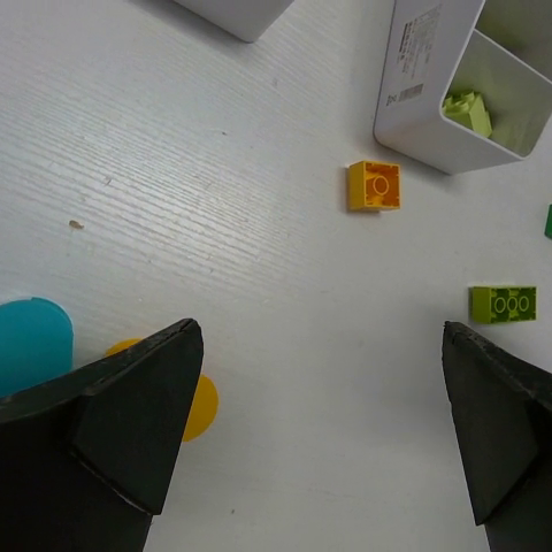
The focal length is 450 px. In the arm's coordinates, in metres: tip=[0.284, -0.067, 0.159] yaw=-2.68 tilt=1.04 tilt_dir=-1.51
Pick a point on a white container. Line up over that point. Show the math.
White container: pixel (535, 52)
Going straight down, the gripper lands at: (192, 314)
Error right in the image: about 0.228 m
Error up in the image: about 0.196 m
Image right, in the arm's axes = (cos(yaw), sin(yaw)) = (cos(-2.68), sin(-2.68)) = (-0.895, -0.445)
Image up, in the arm's axes = (-sin(yaw), cos(yaw)) = (0.445, -0.895)
Move = error right * image right + error up * image up = 0.228 * (-0.895, -0.445) + 0.196 * (0.445, -0.895) = (-0.117, -0.277) m
Target = tip + move = (0.284, -0.067) + (-0.117, -0.277) = (0.167, -0.344) m
Length of the move = sqrt((-0.117)^2 + (-0.277)^2) = 0.301 m
Lined up before moving (within 0.02 m)? 0.301 >= 0.02, so no
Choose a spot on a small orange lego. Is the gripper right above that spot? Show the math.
Small orange lego: pixel (374, 183)
Going straight down, the gripper lands at: (192, 314)
Error right in the image: about 0.116 m
Error up in the image: about 0.090 m
Image right, in the arm's axes = (cos(yaw), sin(yaw)) = (cos(-2.68), sin(-2.68)) = (-0.895, -0.445)
Image up, in the arm's axes = (-sin(yaw), cos(yaw)) = (0.445, -0.895)
Move = error right * image right + error up * image up = 0.116 * (-0.895, -0.445) + 0.090 * (0.445, -0.895) = (-0.064, -0.132) m
Target = tip + move = (0.284, -0.067) + (-0.064, -0.132) = (0.220, -0.199) m
Length of the move = sqrt((-0.064)^2 + (-0.132)^2) = 0.147 m
Lined up (within 0.02 m)? 0.147 >= 0.02, so no
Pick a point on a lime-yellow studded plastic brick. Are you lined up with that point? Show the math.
Lime-yellow studded plastic brick: pixel (495, 305)
Going straight down, the gripper lands at: (192, 314)
Error right in the image: about 0.244 m
Error up in the image: about 0.005 m
Image right, in the arm's axes = (cos(yaw), sin(yaw)) = (cos(-2.68), sin(-2.68)) = (-0.895, -0.445)
Image up, in the arm's axes = (-sin(yaw), cos(yaw)) = (0.445, -0.895)
Move = error right * image right + error up * image up = 0.244 * (-0.895, -0.445) + 0.005 * (0.445, -0.895) = (-0.216, -0.113) m
Target = tip + move = (0.284, -0.067) + (-0.216, -0.113) = (0.068, -0.180) m
Length of the move = sqrt((-0.216)^2 + (-0.113)^2) = 0.244 m
Lined up (within 0.02 m)? 0.244 >= 0.02, so no
